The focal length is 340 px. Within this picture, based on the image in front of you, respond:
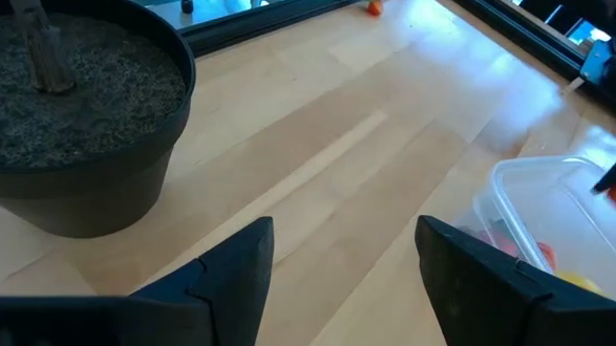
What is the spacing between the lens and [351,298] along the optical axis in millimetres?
236

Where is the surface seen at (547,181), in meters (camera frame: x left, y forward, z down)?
(-0.196, 0.274, 0.007)

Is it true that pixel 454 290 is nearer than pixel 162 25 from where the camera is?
Yes

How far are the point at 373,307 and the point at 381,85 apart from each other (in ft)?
0.833

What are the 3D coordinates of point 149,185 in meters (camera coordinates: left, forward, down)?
(0.089, 0.192, 0.007)

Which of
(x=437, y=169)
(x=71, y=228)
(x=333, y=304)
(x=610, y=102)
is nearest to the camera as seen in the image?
(x=71, y=228)

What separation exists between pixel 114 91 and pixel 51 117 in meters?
0.031

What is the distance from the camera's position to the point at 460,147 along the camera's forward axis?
369 millimetres

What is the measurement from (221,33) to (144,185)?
0.710 feet

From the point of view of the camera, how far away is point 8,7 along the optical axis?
0.180m

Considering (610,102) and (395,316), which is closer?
(395,316)

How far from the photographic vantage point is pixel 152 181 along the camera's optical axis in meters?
0.193

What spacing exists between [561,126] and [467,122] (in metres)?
0.175

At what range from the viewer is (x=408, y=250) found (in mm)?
273

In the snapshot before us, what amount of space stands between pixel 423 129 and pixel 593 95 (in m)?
0.381

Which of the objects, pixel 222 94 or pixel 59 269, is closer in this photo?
pixel 59 269

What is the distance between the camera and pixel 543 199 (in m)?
0.285

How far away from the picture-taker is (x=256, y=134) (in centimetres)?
29.6

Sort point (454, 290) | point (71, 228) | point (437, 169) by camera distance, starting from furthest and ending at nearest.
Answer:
point (437, 169) > point (71, 228) > point (454, 290)

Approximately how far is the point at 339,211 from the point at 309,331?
96mm

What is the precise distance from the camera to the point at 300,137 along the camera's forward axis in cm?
30.9

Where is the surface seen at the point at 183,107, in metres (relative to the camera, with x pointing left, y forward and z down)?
(0.059, 0.162, -0.031)

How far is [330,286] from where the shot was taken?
236 millimetres
